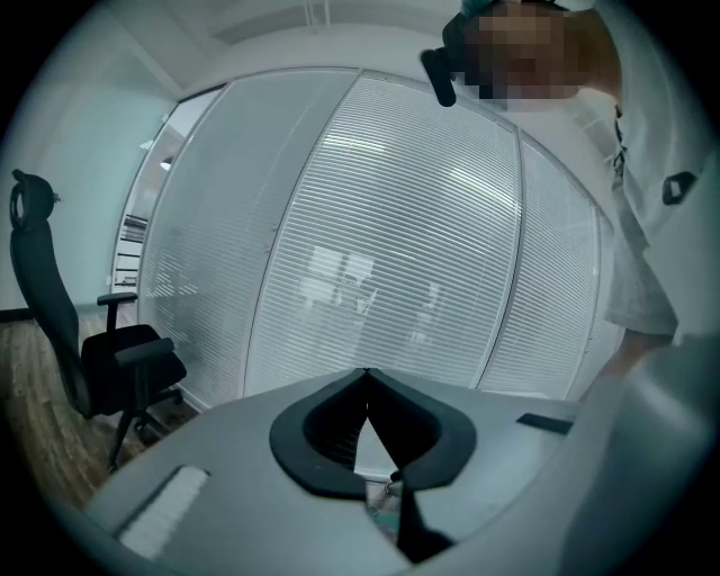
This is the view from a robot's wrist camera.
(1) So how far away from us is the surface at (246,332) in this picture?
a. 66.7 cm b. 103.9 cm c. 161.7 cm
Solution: a
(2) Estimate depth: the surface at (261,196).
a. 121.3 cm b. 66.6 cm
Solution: b
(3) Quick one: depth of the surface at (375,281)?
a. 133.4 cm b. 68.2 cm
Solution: b
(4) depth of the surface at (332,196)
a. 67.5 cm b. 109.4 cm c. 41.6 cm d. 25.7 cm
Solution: a
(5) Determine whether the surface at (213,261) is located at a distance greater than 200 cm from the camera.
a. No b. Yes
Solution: a
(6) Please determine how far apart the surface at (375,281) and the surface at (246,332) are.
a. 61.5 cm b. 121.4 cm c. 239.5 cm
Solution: a
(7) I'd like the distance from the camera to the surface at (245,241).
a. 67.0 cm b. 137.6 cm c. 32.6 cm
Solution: a
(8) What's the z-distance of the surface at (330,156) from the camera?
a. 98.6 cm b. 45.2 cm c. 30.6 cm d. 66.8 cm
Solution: d
